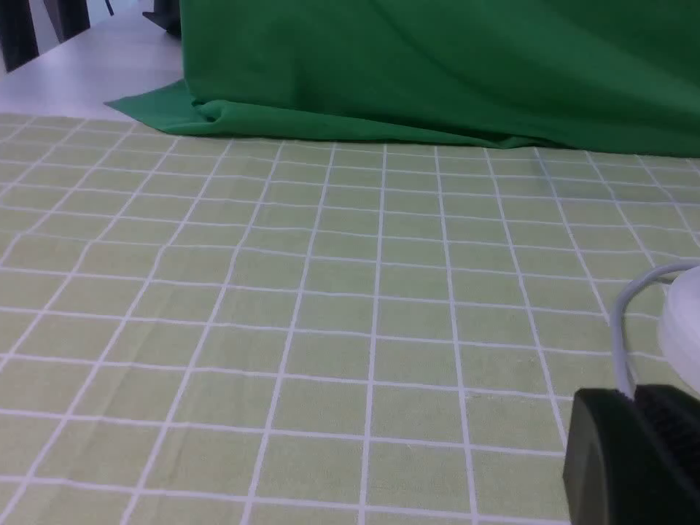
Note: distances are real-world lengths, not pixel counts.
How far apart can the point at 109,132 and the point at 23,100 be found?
14.3 cm

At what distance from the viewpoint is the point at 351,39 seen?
2.020 feet

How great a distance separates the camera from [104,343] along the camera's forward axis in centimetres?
37.5

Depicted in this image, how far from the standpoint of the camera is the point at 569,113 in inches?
24.33

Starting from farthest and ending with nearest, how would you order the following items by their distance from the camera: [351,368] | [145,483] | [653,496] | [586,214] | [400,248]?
[586,214]
[400,248]
[351,368]
[145,483]
[653,496]

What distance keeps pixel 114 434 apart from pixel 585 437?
26.5 centimetres

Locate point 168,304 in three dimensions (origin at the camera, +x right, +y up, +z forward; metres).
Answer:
(-0.110, -0.026, 0.407)

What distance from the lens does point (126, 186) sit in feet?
1.80

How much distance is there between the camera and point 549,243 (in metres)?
0.48

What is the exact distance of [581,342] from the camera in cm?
38.2

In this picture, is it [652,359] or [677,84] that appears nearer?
[652,359]

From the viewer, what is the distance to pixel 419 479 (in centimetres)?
29.6

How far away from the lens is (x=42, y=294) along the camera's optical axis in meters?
0.41

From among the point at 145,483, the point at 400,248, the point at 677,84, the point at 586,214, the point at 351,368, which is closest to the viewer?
the point at 145,483

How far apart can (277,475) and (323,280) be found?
16.1 cm

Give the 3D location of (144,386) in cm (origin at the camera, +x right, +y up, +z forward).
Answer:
(-10.6, -6.4, 34.5)

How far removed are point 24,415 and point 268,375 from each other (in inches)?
4.64

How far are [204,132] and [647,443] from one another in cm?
59.6

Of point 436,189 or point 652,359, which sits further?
point 436,189

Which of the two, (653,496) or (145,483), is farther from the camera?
(145,483)

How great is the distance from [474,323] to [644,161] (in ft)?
1.07

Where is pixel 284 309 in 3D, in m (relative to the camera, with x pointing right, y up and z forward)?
(-0.040, -0.029, 0.405)

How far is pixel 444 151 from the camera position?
628 mm
